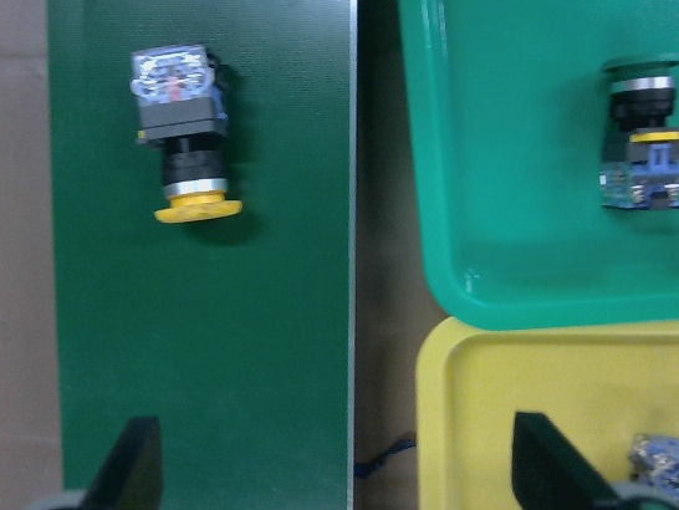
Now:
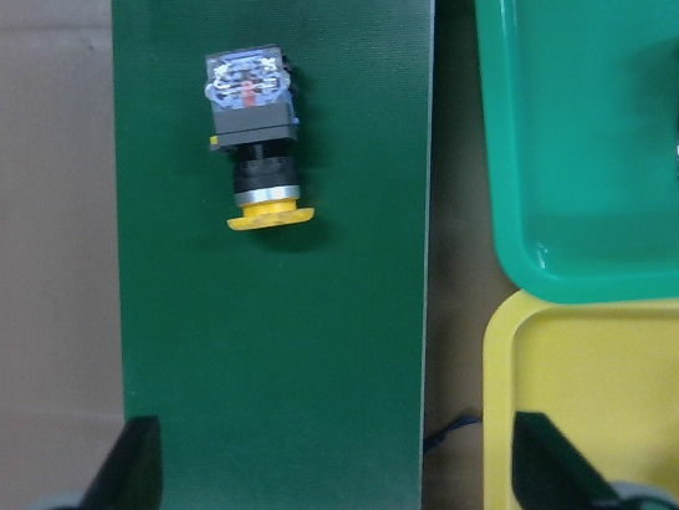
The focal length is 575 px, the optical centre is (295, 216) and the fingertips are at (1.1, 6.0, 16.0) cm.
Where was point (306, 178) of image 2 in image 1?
[235, 173]
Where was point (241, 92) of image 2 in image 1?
[168, 87]
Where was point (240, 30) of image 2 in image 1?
[168, 32]
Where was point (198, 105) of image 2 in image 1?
[127, 103]
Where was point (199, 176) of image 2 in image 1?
[130, 170]
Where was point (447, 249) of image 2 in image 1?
[382, 274]
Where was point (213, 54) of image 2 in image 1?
[140, 51]
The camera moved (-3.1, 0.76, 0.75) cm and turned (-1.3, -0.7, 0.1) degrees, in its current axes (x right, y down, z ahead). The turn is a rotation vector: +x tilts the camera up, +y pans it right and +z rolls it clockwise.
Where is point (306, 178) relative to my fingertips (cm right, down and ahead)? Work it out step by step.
In image 1: (235, 173)
Lens distortion: small
Without the rotation = (235, 173) rotated by (1.3, 0.7, -0.1) degrees = (242, 160)
Disparity in x = 242 - 306 = -64 px
Pixels from centre = 242 - 295 = -53 px
Depth = (focal length * move right - pixels from centre * move ahead) / disparity = (575 * (-3.1) - (-53) * 0.75) / (-64) = (-1782.5 - (-39.75)) / (-64) = -1742.75 / (-64) = 27.2 cm
Right of the camera = (x - centre x) * depth / focal length = (306 - 295) * 27.2 / 575 = 0.5 cm
Down from the camera = (y - centre y) * depth / focal length = (178 - 216) * 27.2 / 575 = -1.8 cm
Offset = (right, down, depth) - fingertips = (0.5, -1.8, 27.2) - (1.1, 6.0, 16.0) = (-0.6, -7.8, 11.2) cm
If I closed now, would that point be between the fingertips? no
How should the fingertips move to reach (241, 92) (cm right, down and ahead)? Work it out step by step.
In image 1: (168, 87)
Lens distortion: small
Without the rotation = (168, 87) rotated by (1.3, 0.7, -0.1) degrees = (174, 74)
Disparity in x = 174 - 241 = -67 px
Pixels from centre = 174 - 295 = -121 px
Depth = (focal length * move right - pixels from centre * move ahead) / disparity = (575 * (-3.1) - (-121) * 0.75) / (-67) = (-1782.5 - (-90.75)) / (-67) = -1691.75 / (-67) = 25.2 cm
Right of the camera = (x - centre x) * depth / focal length = (241 - 295) * 25.2 / 575 = -2.4 cm
Down from the camera = (y - centre y) * depth / focal length = (92 - 216) * 25.2 / 575 = -5.4 cm
Offset = (right, down, depth) - fingertips = (-2.4, -5.4, 25.2) - (1.1, 6.0, 16.0) = (-3.5, -11.4, 9.2) cm
If I closed now, would that point be between the fingertips? no
